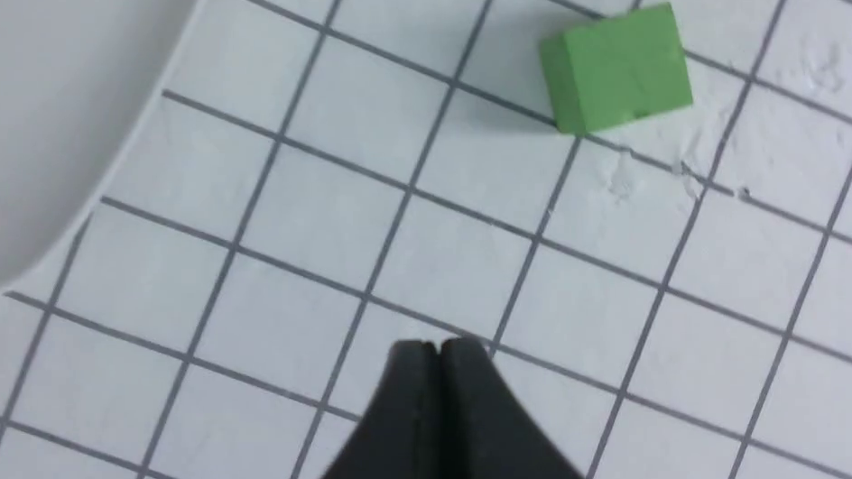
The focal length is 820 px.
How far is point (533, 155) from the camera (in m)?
0.289
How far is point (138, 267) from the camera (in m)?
0.280
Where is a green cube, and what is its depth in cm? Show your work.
Location: (614, 59)
Edge pixels: (548, 90), (683, 52)
Span in the image = √((683 − 548)² + (90 − 52)²) = 140 px
Actual span ≈ 4.5 cm
Distance from the camera = focal length × actual span ÷ span in the image = 820 × 4.5 ÷ 140 = 26.4 cm
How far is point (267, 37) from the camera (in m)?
0.282
